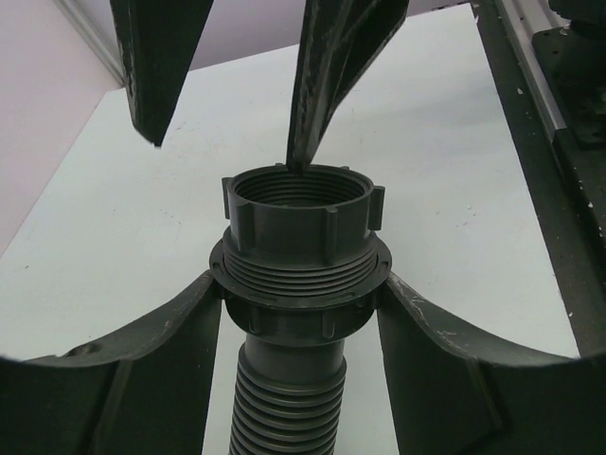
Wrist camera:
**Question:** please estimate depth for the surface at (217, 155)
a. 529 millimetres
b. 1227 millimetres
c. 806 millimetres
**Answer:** a

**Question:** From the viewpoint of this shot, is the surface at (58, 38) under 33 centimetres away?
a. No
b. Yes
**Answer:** a

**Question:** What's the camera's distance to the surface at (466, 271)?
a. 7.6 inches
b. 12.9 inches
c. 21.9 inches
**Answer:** b

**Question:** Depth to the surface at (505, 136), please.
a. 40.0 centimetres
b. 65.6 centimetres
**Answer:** a

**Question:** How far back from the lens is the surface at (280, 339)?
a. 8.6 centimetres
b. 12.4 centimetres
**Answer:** b

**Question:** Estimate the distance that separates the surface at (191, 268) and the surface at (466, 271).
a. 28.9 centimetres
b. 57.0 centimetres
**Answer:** a

